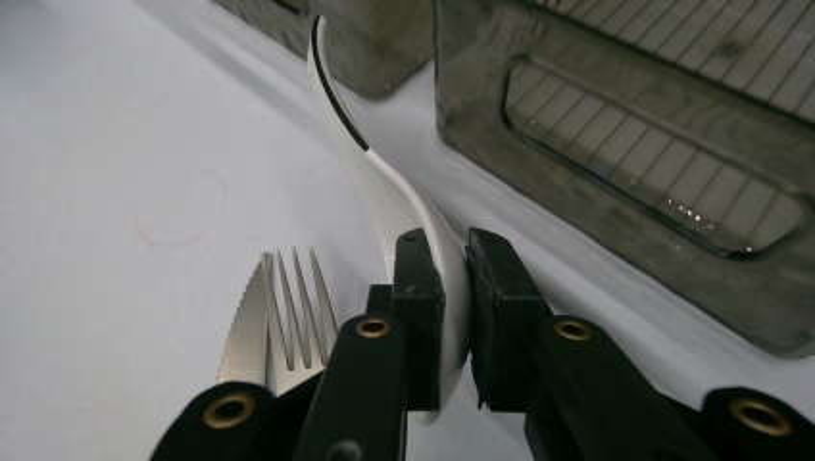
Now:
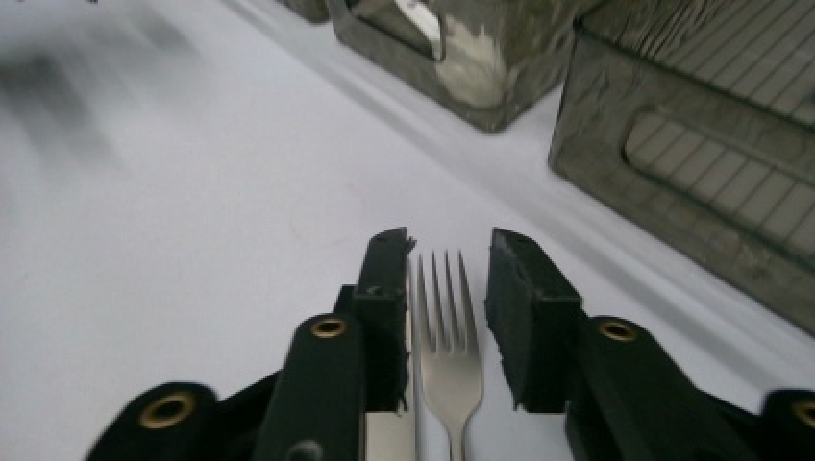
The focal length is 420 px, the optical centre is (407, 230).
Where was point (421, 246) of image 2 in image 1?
[290, 241]
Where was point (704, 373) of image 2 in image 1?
hidden
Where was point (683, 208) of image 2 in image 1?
[577, 180]
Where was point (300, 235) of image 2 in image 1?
[147, 235]
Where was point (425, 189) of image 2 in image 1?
[298, 171]
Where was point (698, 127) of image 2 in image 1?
[579, 81]
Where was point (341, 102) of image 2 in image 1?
[207, 71]
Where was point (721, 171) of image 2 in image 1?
[628, 135]
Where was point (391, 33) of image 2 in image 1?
out of view
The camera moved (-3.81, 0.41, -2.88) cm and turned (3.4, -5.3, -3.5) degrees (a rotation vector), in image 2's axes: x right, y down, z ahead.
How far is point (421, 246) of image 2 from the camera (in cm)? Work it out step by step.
Match in image 1: (290, 241)
Lens distortion: small
Without the rotation = (290, 241) rotated by (-3.4, 5.3, 3.5) degrees = (329, 260)
Parallax in x = 329 - 421 = -92 px
Pixels from centre = 329 - 407 = -78 px
Depth = (focal length * move right - pixels from centre * move ahead) / parallax = (420 * (-3.81) - (-78) * (-2.88)) / (-92) = (-1600.2 - 224.64) / (-92) = -1824.84 / (-92) = 19.8 cm
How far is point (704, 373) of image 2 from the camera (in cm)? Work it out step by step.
Match in image 1: hidden, so can't triangulate
Depth by eye ~ 15.1 cm
